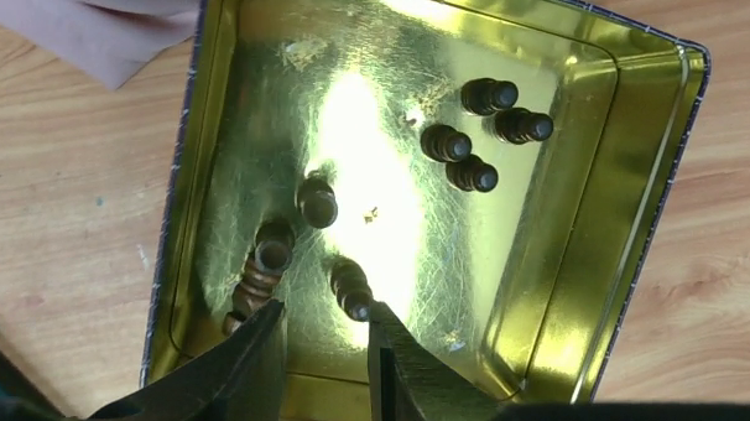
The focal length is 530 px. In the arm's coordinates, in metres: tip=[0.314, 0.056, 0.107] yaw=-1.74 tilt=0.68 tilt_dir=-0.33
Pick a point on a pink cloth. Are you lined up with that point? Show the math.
Pink cloth: at (103, 5)
Spot straight below the gripper: (311, 251)
Gap right in the image ≈ -0.068 m
Gap up in the image ≈ 0.091 m
Image right, in the arm's axes = (cos(yaw), sin(yaw)) = (cos(-1.74), sin(-1.74)) = (-0.168, -0.986)
Image up, in the arm's axes = (-sin(yaw), cos(yaw)) = (0.986, -0.168)
Move = gap right · image right + gap up · image up = -0.068 · (-0.168, -0.986) + 0.091 · (0.986, -0.168) = (0.101, 0.052) m
Target = tip + move = (0.314, 0.056) + (0.101, 0.052) = (0.415, 0.108) m
Distance to move = √(0.101² + 0.052²) = 0.114 m
Lined up (within 0.02 m)? 0.114 ≥ 0.02, so no
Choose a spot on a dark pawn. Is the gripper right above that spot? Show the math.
Dark pawn: at (489, 95)
Spot straight below the gripper: (311, 251)
Gap right in the image ≈ 0.067 m
Gap up in the image ≈ 0.063 m
Image right, in the arm's axes = (cos(yaw), sin(yaw)) = (cos(-1.74), sin(-1.74)) = (-0.168, -0.986)
Image up, in the arm's axes = (-sin(yaw), cos(yaw)) = (0.986, -0.168)
Move = gap right · image right + gap up · image up = 0.067 · (-0.168, -0.986) + 0.063 · (0.986, -0.168) = (0.051, -0.077) m
Target = tip + move = (0.314, 0.056) + (0.051, -0.077) = (0.365, -0.021) m
Distance to move = √(0.051² + (-0.077)²) = 0.092 m
Lined up (within 0.02 m)? 0.092 ≥ 0.02, so no
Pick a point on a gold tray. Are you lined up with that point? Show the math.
Gold tray: at (347, 37)
Spot straight below the gripper: (311, 251)
Gap right in the image ≈ 0.016 m
Gap up in the image ≈ 0.087 m
Image right, in the arm's axes = (cos(yaw), sin(yaw)) = (cos(-1.74), sin(-1.74)) = (-0.168, -0.986)
Image up, in the arm's axes = (-sin(yaw), cos(yaw)) = (0.986, -0.168)
Move = gap right · image right + gap up · image up = 0.016 · (-0.168, -0.986) + 0.087 · (0.986, -0.168) = (0.083, -0.030) m
Target = tip + move = (0.314, 0.056) + (0.083, -0.030) = (0.397, 0.026) m
Distance to move = √(0.083² + (-0.030)²) = 0.088 m
Lined up (within 0.02 m)? 0.088 ≥ 0.02, so no
